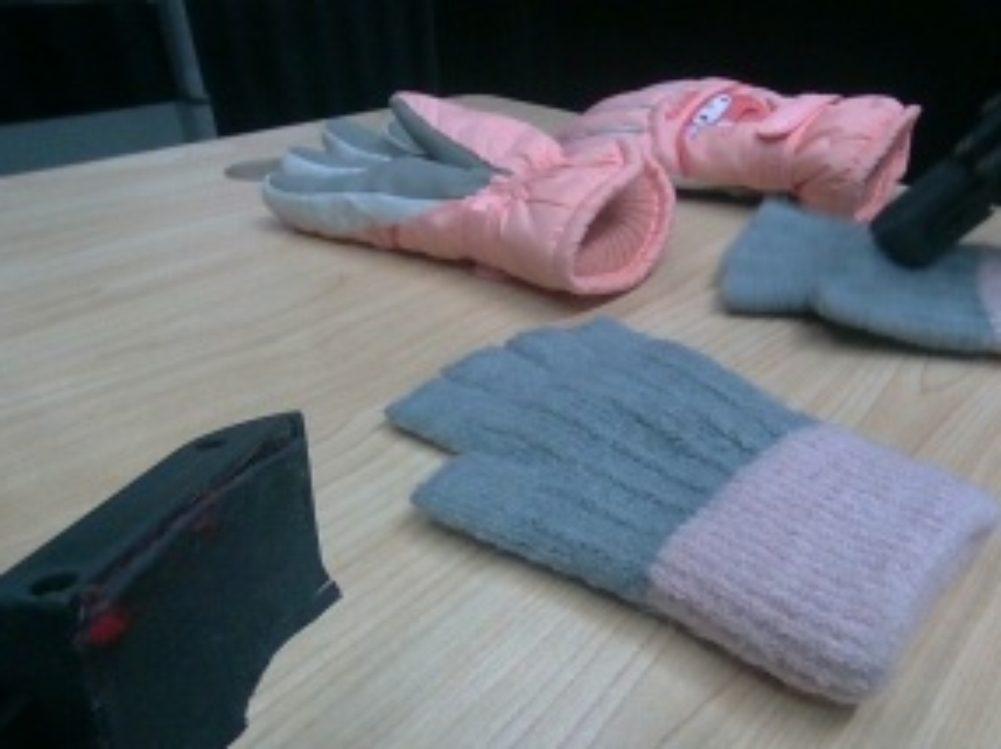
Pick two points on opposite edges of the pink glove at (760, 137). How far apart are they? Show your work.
Physical size ≈ 18.8 cm
Edges: (591, 107), (905, 163)
Apparent size = √((905 − 591)² + (163 − 107)²) = 319 px
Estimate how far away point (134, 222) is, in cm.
36.8
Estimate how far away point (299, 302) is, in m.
0.30
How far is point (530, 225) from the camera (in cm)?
29.0
